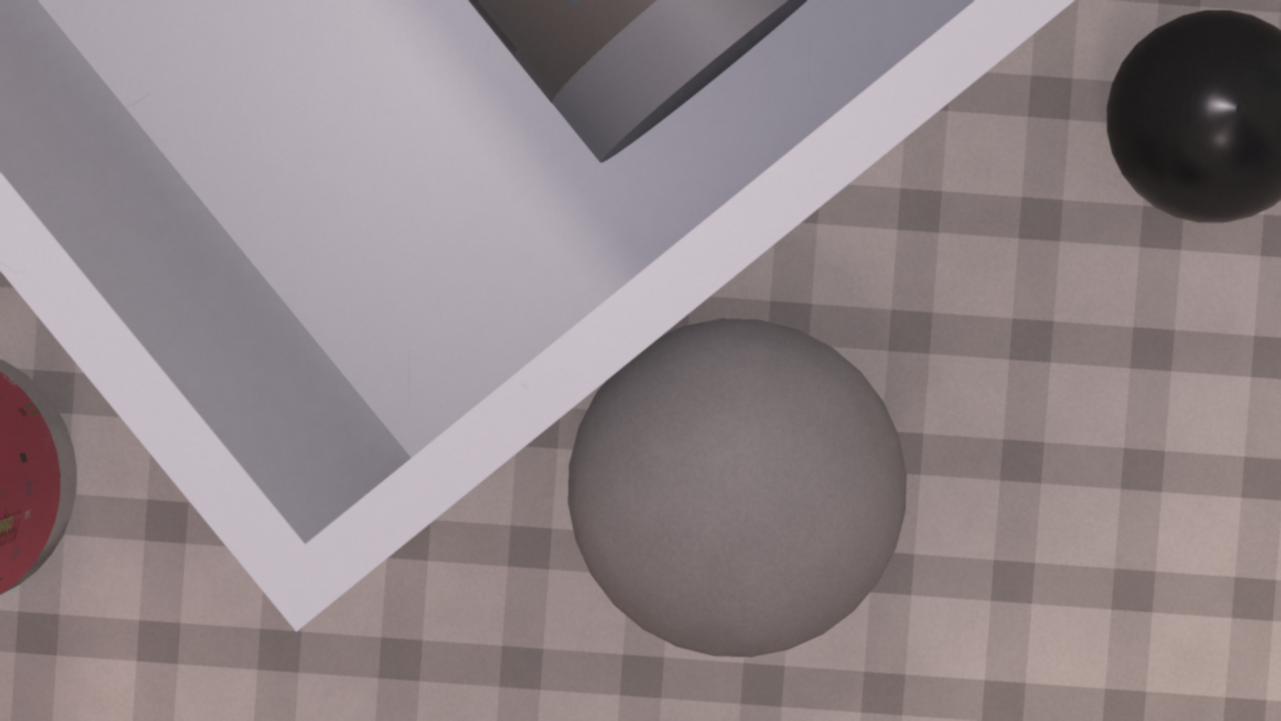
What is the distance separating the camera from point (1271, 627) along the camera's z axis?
1.659 ft

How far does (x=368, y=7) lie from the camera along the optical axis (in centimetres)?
49.8

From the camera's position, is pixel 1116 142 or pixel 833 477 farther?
pixel 1116 142

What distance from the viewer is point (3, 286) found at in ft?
1.65

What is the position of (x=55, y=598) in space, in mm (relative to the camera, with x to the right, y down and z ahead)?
(-124, 50, 504)

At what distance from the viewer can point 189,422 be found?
333 mm

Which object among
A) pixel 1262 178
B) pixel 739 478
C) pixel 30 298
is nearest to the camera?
pixel 30 298

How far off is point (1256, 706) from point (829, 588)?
0.380 feet

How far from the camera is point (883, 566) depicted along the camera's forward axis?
461mm

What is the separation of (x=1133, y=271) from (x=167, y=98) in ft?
0.68

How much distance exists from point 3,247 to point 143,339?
23 millimetres

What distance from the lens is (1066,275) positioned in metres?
0.50

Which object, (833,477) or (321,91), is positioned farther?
(321,91)

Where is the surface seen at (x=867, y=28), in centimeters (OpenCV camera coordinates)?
(4.8, -6.9, 49.8)

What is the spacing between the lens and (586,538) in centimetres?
45.7

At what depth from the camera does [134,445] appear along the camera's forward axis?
503 millimetres

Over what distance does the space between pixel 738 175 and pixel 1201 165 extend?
95 millimetres
